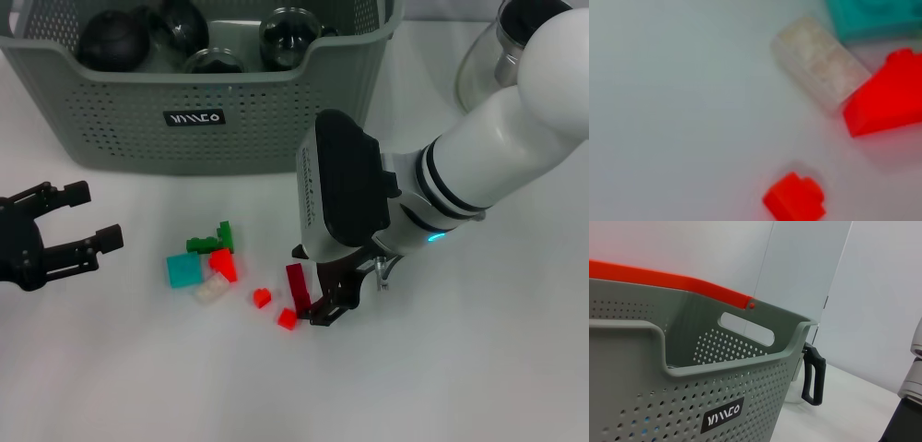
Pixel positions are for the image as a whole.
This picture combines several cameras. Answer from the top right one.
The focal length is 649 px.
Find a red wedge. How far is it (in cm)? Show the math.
Location: (897, 90)
Endpoints: (888, 56), (902, 125)
Apparent span = √((902 − 888)² + (125 − 56)²) = 70 px
Real span ≈ 2.3 cm
Depth = focal length × real span / apparent span = 649 × 2.3 / 70 = 21.3 cm
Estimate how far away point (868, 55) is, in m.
0.231
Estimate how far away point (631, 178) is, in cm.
20.7
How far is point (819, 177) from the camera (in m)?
0.212
